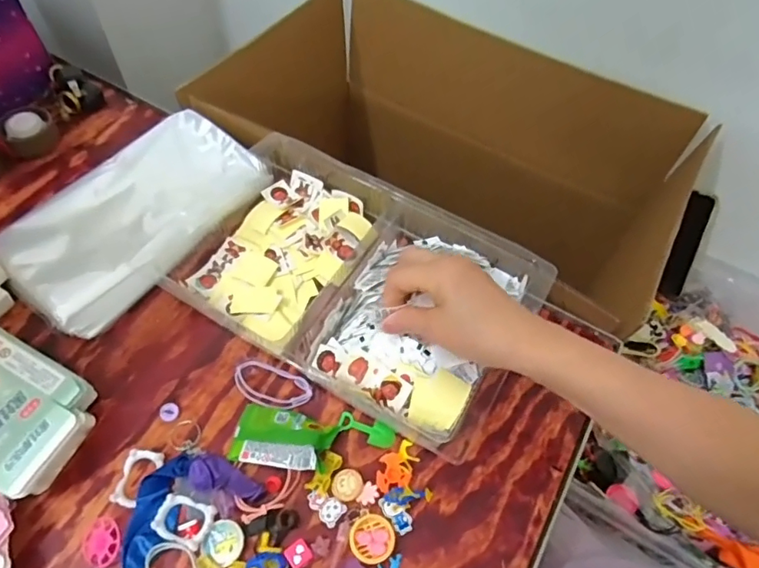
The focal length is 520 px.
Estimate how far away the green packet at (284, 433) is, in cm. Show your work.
Edges: (235, 430), (328, 448)
Physical size ~ 7.7 cm
Apparent size = sqrt((328 - 235)**2 + (448 - 430)**2) = 95 px
Depth = focal length * physical size / apparent size = 520 * 7.7 / 95 = 42.1 cm
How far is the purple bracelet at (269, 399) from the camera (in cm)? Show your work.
Edges: (234, 370), (310, 400)
Physical size ~ 7.0 cm
Apparent size = sqrt((310 - 234)**2 + (400 - 370)**2) = 82 px
Depth = focal length * physical size / apparent size = 520 * 7.0 / 82 = 44.4 cm
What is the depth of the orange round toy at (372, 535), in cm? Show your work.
Edges: (371, 513), (371, 565)
Physical size ~ 3.9 cm
Apparent size = 565 - 513 = 52 px
Depth = focal length * physical size / apparent size = 520 * 3.9 / 52 = 39.0 cm
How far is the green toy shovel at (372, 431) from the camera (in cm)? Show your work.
Edges: (339, 418), (395, 442)
Physical size ~ 5.0 cm
Apparent size = sqrt((395 - 339)**2 + (442 - 418)**2) = 61 px
Depth = focal length * physical size / apparent size = 520 * 5.0 / 61 = 42.6 cm
